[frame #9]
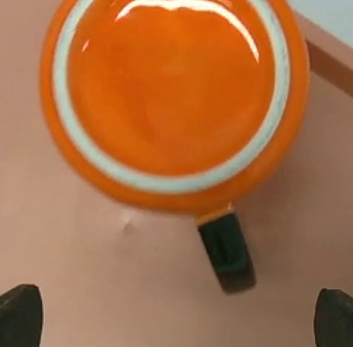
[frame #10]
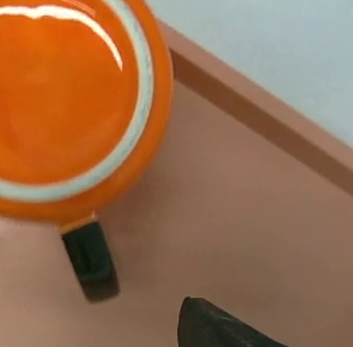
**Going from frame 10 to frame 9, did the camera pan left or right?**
Left.

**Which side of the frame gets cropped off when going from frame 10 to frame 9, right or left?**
Right.

